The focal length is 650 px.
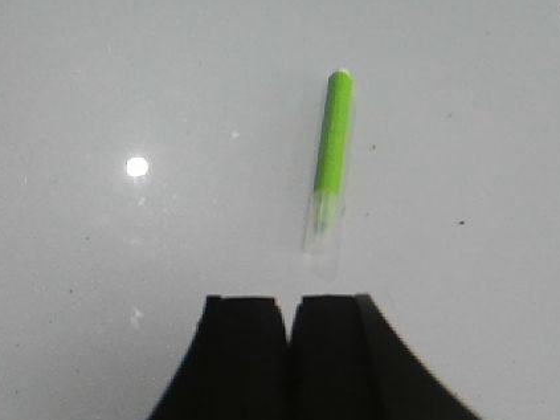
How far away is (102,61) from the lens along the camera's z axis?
1.448 feet

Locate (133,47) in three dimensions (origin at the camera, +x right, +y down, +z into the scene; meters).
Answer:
(-0.102, -0.113, 0.449)

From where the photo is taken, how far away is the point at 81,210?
387mm

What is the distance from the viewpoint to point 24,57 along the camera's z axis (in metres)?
0.440

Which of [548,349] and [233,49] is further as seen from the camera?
[233,49]

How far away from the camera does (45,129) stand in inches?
16.30

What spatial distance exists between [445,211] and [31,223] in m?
0.245

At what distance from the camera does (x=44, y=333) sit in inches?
13.85

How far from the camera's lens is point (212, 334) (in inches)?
4.04

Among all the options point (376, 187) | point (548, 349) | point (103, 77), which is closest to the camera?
point (548, 349)

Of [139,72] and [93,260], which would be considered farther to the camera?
[139,72]

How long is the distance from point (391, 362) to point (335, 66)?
37.2 centimetres

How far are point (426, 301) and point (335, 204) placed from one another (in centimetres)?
7.7

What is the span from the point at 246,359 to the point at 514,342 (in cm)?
29.6

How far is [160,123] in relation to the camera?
1.374 feet

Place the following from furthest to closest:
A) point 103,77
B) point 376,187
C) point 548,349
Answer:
1. point 103,77
2. point 376,187
3. point 548,349

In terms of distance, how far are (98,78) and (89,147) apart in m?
0.056

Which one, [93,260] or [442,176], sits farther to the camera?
[442,176]

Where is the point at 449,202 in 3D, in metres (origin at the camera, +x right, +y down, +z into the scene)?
(0.103, -0.005, 0.398)

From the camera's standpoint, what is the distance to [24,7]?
1.517 ft

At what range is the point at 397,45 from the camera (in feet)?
1.500

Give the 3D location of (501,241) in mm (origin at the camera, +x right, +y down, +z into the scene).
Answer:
(129, 18, 385)

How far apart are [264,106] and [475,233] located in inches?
6.14
